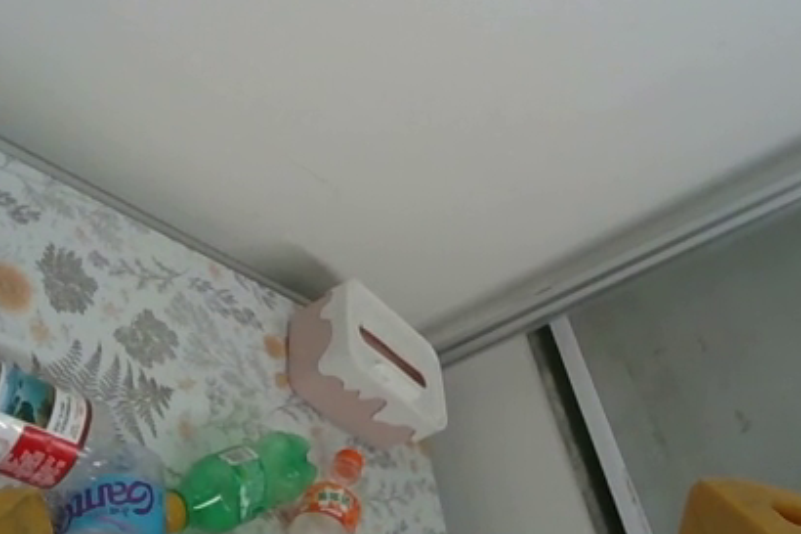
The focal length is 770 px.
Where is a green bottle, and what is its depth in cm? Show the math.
Position in the image: (233, 484)
Endpoints: (225, 451), (249, 519)
Apparent size = √((249 - 225)² + (519 - 451)²) = 72 px
True size ≈ 5.7 cm
Depth = focal length × true size / apparent size = 770 × 5.7 / 72 = 61.0 cm
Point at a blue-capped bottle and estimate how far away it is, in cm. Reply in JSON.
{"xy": [112, 529], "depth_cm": 49.9}
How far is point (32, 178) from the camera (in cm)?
65.2
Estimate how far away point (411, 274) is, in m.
1.032
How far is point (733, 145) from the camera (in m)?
0.928
